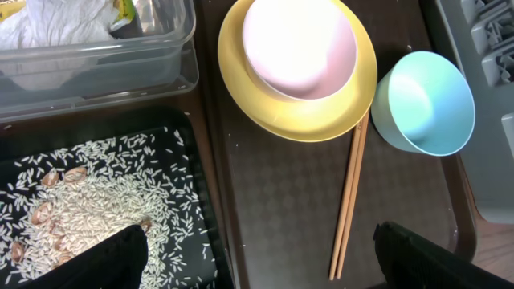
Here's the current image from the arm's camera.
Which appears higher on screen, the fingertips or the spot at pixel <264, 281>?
The fingertips are higher in the picture.
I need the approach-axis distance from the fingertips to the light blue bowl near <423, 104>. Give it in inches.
Looks like 9.9 in.
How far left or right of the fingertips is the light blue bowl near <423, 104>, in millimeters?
Best guess: 212 mm right.
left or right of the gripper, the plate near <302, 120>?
It's right for the plate near <302, 120>.
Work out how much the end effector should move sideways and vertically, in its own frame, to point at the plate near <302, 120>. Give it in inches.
Move 1.9 in right and 1.3 in down.
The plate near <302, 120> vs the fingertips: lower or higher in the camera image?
The plate near <302, 120> is higher in the camera image.
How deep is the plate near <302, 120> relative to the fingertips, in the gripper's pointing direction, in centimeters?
About 20.4 cm along the axis.
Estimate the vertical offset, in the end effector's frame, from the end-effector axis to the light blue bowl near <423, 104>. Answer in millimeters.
Go 28 mm down.
